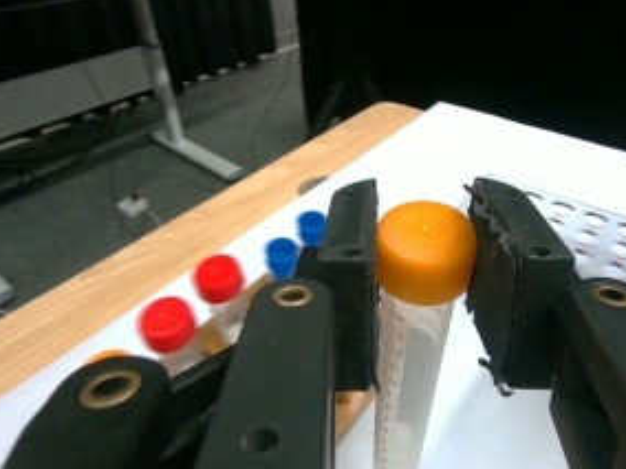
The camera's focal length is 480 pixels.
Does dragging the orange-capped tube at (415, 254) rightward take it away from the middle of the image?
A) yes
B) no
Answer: A
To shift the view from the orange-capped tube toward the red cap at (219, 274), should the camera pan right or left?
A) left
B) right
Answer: A
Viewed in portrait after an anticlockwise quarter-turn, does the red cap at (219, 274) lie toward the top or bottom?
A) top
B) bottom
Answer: B
